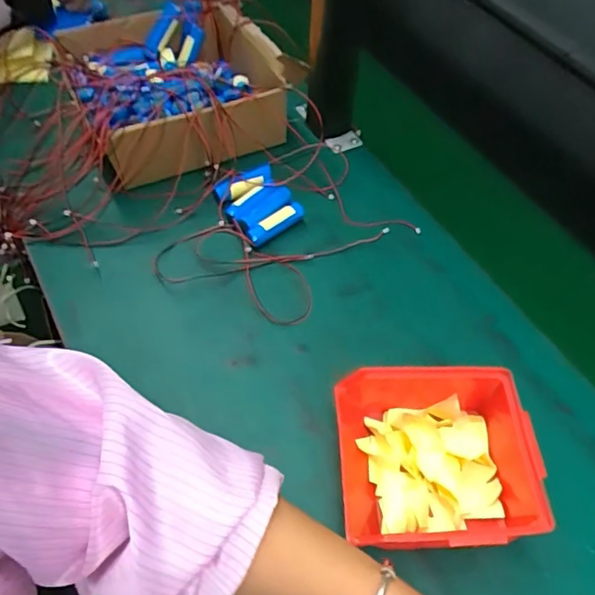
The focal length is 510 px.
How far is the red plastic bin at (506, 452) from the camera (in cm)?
38.6
